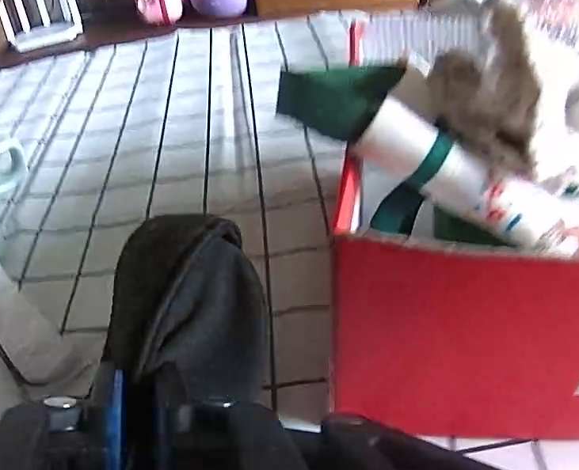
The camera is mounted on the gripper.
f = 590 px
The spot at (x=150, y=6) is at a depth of 64 inches.
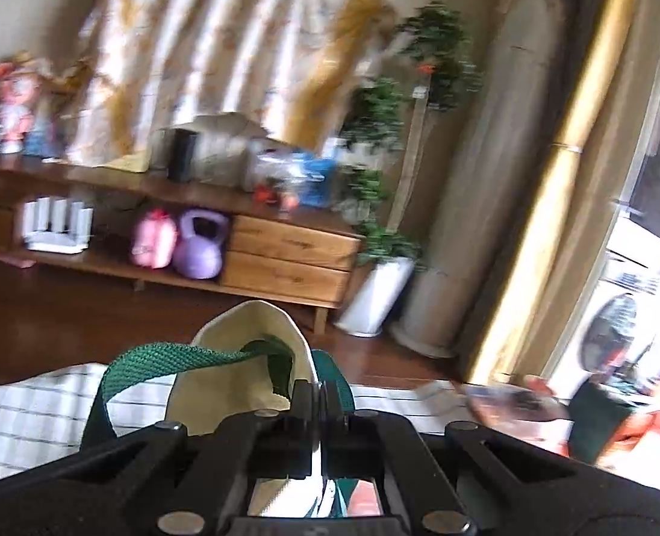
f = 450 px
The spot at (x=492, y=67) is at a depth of 69 inches.
